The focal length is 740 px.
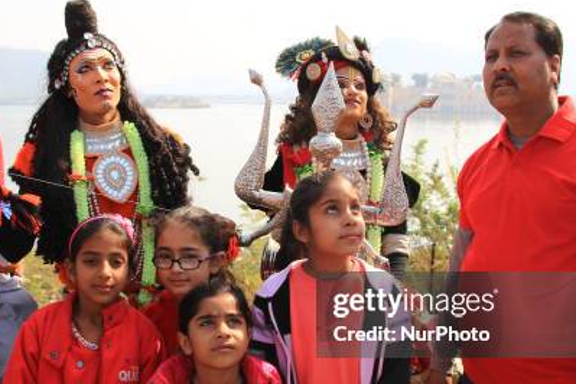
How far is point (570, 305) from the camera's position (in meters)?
2.12

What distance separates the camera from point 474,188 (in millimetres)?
2398

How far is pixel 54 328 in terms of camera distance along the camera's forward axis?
2.36 metres

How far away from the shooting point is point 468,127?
7152mm

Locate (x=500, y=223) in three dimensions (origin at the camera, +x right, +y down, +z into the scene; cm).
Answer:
(62, 9, 222)

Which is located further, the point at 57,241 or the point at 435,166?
the point at 435,166

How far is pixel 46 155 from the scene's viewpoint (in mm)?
2992

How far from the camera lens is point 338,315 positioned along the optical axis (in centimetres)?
237

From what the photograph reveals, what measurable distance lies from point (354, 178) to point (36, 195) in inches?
50.5

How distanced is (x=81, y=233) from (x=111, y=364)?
17.7 inches

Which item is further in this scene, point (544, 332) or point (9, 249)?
point (9, 249)

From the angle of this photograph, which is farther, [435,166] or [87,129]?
[435,166]

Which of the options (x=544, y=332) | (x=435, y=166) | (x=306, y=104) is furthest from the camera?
(x=435, y=166)

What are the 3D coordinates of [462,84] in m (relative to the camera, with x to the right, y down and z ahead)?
(1.21, -0.75, 5.28)

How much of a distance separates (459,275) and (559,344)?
1.38 ft

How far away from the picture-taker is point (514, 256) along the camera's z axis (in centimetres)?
217

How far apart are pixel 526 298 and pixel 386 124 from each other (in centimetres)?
128

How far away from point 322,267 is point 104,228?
2.41 feet

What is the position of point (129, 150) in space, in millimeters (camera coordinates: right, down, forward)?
(-667, -173, 3076)

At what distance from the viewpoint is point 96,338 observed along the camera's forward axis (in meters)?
2.40

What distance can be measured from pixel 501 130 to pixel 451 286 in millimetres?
556

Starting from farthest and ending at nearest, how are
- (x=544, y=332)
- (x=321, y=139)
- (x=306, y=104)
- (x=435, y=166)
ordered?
(x=435, y=166)
(x=306, y=104)
(x=321, y=139)
(x=544, y=332)

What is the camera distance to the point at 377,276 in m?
2.46
